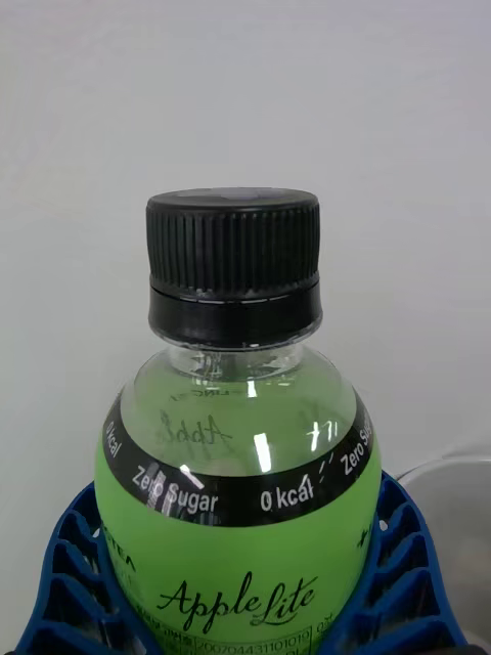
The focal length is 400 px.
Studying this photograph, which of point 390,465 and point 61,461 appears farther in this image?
point 390,465

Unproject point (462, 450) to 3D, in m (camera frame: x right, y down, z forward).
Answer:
(0.172, 0.095, 0.313)

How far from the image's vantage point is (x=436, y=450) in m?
0.31

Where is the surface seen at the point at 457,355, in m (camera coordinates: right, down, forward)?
(0.151, 0.018, 0.282)

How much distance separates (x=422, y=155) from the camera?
0.25 meters

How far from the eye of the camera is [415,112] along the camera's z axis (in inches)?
9.69

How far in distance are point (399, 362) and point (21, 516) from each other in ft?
0.87

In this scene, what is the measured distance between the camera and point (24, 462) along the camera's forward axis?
0.24 metres

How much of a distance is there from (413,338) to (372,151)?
12.4 cm

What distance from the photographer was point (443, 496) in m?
0.32

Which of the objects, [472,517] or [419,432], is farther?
[472,517]

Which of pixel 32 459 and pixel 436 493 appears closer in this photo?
pixel 32 459

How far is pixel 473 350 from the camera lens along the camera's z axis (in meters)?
0.28

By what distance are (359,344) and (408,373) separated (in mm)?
41

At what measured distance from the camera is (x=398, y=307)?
27.0cm

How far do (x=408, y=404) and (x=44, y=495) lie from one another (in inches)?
9.86

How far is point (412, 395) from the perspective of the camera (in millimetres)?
284
